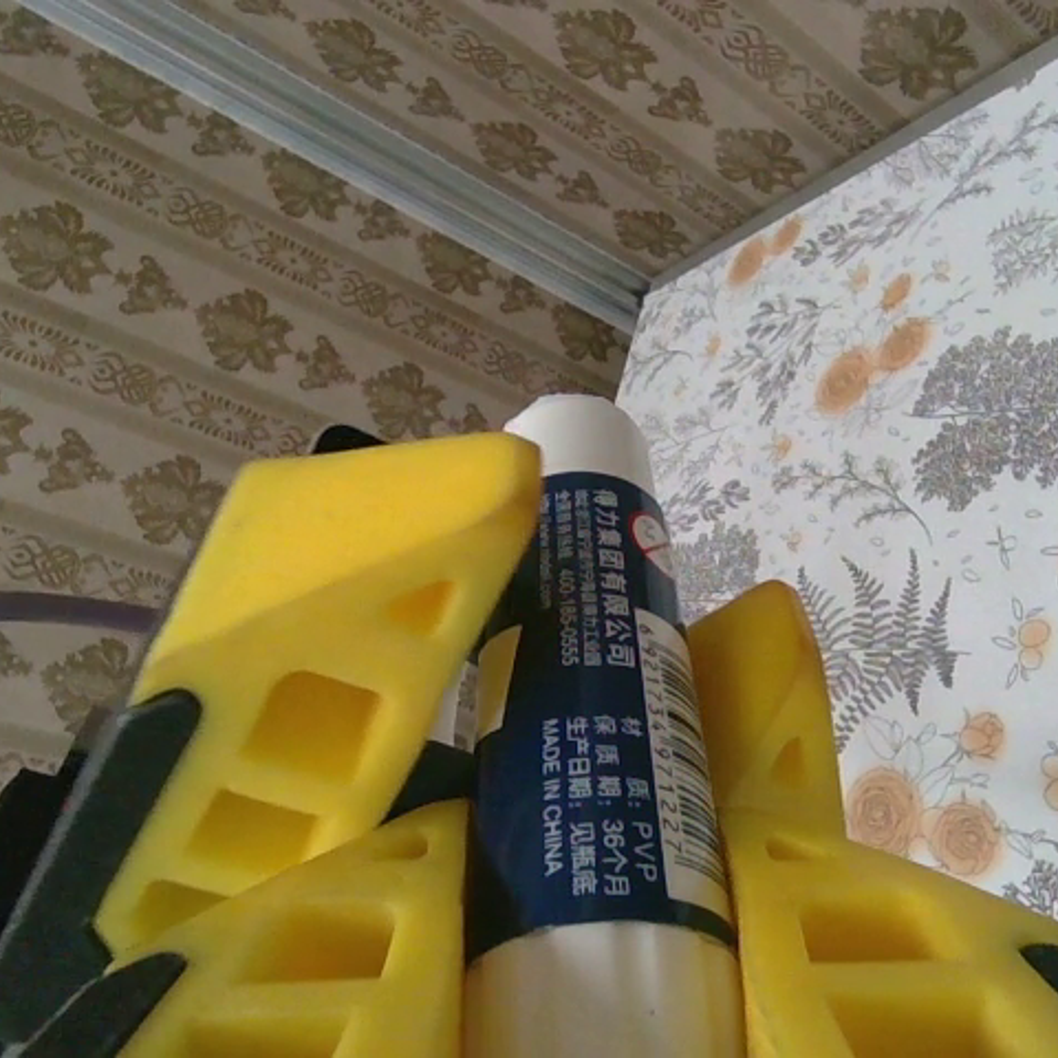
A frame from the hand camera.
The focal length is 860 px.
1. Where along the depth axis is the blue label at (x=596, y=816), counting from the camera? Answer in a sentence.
The camera is separated from the blue label at (x=596, y=816) by 76mm.
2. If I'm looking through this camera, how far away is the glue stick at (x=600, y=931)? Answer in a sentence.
Relative to the camera, the glue stick at (x=600, y=931) sits at a depth of 69mm.
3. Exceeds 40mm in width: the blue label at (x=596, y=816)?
no
